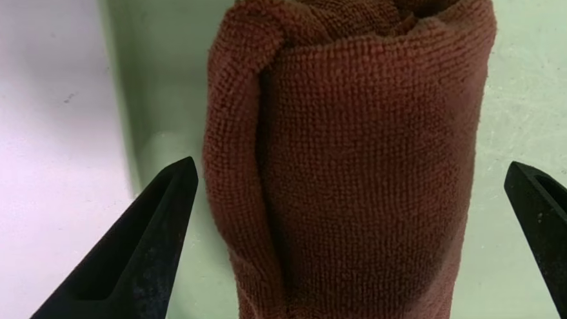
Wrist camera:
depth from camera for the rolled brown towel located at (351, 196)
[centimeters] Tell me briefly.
The rolled brown towel located at (351, 196) sits 9.0 cm from the camera.
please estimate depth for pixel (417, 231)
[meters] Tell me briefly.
Along the camera's viewing axis, pixel (417, 231) is 0.093 m out.
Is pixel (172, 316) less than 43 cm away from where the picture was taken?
yes
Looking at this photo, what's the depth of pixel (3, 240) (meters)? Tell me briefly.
The distance from the camera to pixel (3, 240) is 0.167 m.
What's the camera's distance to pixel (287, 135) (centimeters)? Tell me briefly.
The estimated depth of pixel (287, 135) from the camera is 8.7 cm.
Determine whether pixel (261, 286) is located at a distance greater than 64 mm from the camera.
yes
